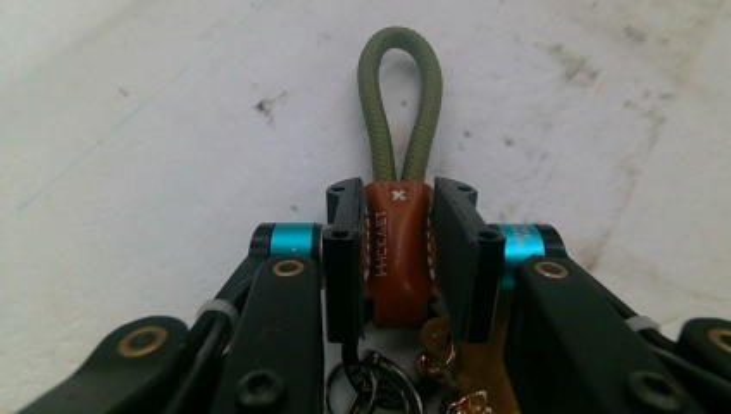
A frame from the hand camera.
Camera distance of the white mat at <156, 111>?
5.5 in
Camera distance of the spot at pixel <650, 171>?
4.7 in
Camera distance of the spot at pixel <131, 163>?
5.1 in
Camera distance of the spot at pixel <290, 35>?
6.0 in
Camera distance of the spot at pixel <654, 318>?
4.0 in
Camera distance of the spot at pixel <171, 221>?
4.7 in
